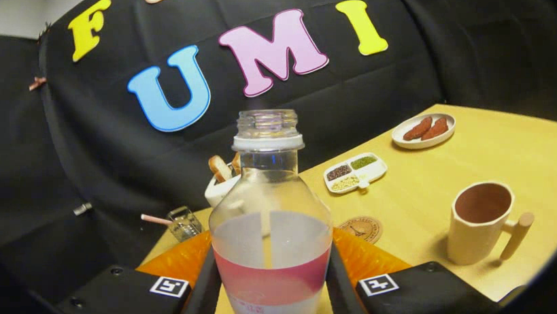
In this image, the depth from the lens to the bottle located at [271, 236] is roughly 9.4 centimeters.
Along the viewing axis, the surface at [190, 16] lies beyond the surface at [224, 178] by 11.1 centimeters.
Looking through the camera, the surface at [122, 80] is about 64.2 centimeters away.
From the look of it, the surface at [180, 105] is 70.3 centimeters from the camera.
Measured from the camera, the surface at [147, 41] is 62.1 centimeters away.
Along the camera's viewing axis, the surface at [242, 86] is 72.0 centimeters out.
